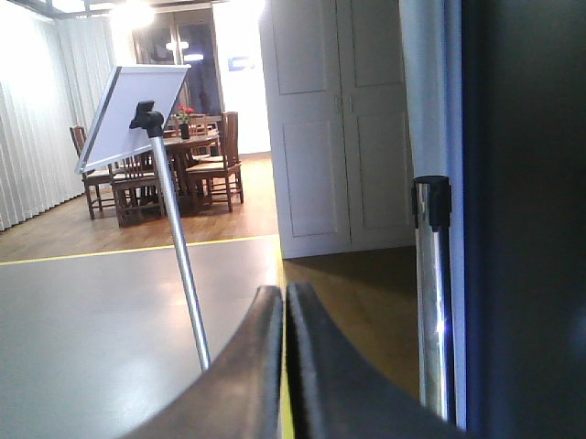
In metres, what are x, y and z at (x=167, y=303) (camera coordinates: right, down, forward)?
(-0.606, 0.545, 2.415)

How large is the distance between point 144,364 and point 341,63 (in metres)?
1.973

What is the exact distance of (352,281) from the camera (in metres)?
2.618

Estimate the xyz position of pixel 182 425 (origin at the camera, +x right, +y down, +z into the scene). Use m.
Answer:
(-0.013, 0.030, 0.060)

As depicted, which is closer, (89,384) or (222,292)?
(89,384)

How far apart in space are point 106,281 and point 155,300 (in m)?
0.499

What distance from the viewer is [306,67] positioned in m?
2.747

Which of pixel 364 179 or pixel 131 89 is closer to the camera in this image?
pixel 131 89

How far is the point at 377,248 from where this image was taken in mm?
3030

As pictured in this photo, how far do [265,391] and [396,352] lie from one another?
78.58 inches

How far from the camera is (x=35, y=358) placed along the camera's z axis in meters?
1.993

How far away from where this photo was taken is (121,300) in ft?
8.191

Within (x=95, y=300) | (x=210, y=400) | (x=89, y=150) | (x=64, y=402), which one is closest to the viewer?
(x=210, y=400)

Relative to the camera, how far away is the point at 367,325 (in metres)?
2.130

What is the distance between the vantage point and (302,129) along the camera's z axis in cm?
285.5

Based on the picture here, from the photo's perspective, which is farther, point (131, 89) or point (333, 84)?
point (333, 84)

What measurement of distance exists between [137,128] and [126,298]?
175.3 cm

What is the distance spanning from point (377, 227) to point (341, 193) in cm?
34.5

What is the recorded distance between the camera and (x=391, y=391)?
0.069 meters

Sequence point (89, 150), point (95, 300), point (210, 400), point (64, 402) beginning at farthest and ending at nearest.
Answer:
1. point (95, 300)
2. point (64, 402)
3. point (89, 150)
4. point (210, 400)

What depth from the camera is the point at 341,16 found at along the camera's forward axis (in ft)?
8.682

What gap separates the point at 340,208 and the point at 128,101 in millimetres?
2195

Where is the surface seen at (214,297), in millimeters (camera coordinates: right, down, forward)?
(-364, 533, 2490)
